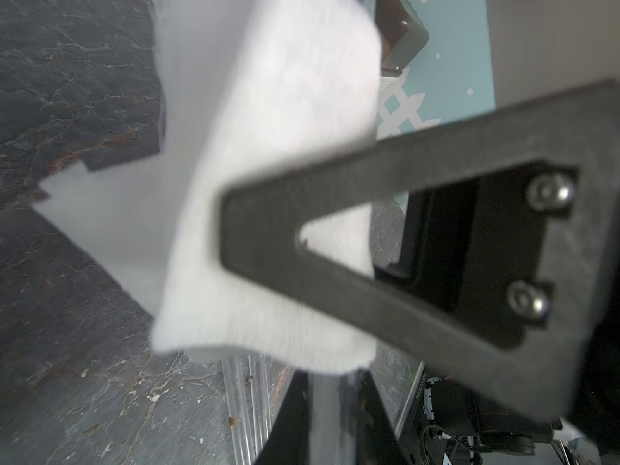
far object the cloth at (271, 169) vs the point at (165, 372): the point at (165, 372)
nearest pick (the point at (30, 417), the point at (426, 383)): the point at (30, 417)
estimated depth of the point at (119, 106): 11.0 inches
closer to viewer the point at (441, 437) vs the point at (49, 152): the point at (49, 152)
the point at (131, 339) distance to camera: 8.3 inches
